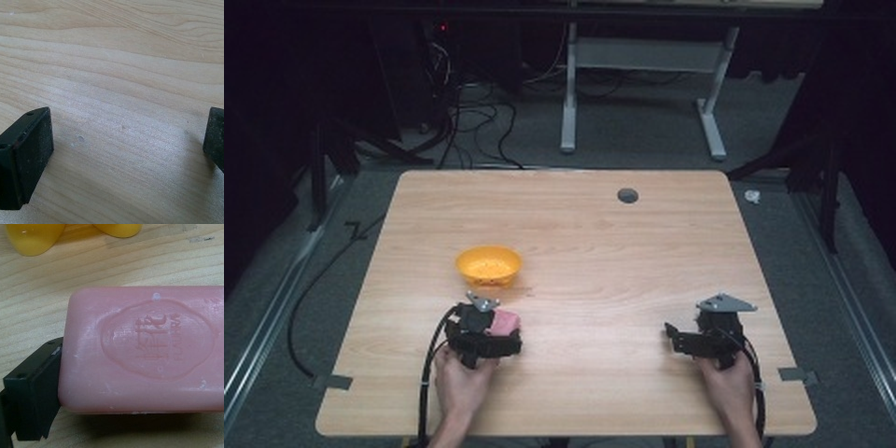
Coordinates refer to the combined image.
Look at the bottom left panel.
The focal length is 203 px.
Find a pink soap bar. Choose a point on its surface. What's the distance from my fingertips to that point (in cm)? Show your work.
Where the fingertips would meet: pixel (151, 349), depth ≈ 11.4 cm
Pink soap bar: pixel (159, 347), depth ≈ 7.4 cm
Ahead = object depth - fingertip depth = 7.4 - 11.4 = -4.0 cm
Right of the fingertips ≈ -0.1 cm
Down from the fingertips ≈ -0.3 cm
Straight-line distance = √(ahead² + right² + down²) = √((-4.0)² + (-0.1)² + (-0.3)²) = 4.0 cm
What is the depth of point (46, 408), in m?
0.068
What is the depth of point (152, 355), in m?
0.073
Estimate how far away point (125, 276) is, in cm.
12.7
